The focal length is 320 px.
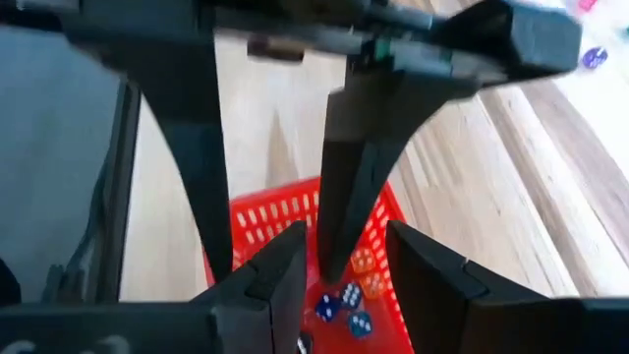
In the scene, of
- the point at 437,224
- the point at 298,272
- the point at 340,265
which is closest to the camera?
the point at 298,272

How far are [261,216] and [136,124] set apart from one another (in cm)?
16.5

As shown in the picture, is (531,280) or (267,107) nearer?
(531,280)

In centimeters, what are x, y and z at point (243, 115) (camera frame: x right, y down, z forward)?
(-7.0, -5.5, 28.9)

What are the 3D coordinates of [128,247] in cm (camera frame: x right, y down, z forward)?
(-14.2, 5.2, 23.3)

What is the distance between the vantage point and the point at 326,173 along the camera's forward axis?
122mm

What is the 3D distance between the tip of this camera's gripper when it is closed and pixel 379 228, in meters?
0.11

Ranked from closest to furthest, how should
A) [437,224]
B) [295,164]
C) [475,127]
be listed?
[437,224]
[295,164]
[475,127]

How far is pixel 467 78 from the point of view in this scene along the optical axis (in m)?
0.09

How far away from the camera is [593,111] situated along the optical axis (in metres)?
0.30

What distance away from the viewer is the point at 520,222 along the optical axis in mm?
247

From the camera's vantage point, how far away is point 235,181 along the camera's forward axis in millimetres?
259

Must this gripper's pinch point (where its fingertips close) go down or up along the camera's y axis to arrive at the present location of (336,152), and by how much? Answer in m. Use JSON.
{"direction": "up", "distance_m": 0.027}

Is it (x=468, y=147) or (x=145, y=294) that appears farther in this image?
(x=468, y=147)

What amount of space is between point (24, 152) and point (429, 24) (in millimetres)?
332

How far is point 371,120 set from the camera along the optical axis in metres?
0.10

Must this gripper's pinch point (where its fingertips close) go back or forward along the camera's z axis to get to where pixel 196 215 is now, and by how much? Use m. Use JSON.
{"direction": "back", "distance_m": 0.019}

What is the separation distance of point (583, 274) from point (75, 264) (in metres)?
0.35

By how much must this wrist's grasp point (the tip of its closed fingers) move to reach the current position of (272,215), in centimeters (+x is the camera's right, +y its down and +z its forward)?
(-4.2, 0.7, 10.0)

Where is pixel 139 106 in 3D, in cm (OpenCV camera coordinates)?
(-16.8, -6.4, 29.3)

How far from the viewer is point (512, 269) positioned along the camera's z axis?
0.23m

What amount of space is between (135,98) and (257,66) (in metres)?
0.12

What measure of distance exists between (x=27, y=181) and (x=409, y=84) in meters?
0.31

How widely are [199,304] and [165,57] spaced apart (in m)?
0.06

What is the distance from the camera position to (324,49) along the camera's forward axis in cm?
10.4

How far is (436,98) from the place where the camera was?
0.307ft

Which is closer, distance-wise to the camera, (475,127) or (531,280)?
(531,280)
